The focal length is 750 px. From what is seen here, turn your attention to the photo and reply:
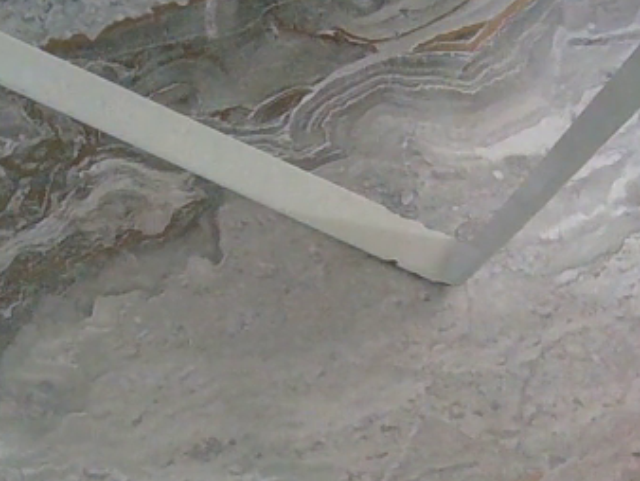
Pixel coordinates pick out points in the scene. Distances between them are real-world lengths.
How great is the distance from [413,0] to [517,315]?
8.7 centimetres

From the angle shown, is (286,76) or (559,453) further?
(286,76)

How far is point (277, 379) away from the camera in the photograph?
16.7 centimetres

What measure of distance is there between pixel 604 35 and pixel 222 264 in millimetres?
121

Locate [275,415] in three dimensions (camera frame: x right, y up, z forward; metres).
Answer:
(-0.010, -0.039, 0.164)

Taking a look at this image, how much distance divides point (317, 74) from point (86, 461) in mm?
107

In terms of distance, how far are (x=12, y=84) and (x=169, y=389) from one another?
0.272 ft

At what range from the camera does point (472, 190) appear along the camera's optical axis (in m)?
0.186

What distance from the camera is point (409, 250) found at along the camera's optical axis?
0.178m

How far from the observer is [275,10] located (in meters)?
0.194

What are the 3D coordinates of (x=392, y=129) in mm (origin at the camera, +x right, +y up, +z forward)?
(18, 28, 188)

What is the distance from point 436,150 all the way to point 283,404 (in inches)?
2.90

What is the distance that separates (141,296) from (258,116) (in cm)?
5.3

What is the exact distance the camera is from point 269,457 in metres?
0.162

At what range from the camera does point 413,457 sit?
16.5 cm

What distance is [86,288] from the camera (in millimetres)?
168

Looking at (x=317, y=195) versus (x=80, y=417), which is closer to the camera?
(x=80, y=417)

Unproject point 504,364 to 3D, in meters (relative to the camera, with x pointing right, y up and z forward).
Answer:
(0.043, -0.029, 0.174)

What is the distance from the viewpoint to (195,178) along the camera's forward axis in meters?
0.179

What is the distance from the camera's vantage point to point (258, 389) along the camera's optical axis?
0.166 metres

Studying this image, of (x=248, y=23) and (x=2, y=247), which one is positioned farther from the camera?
(x=248, y=23)
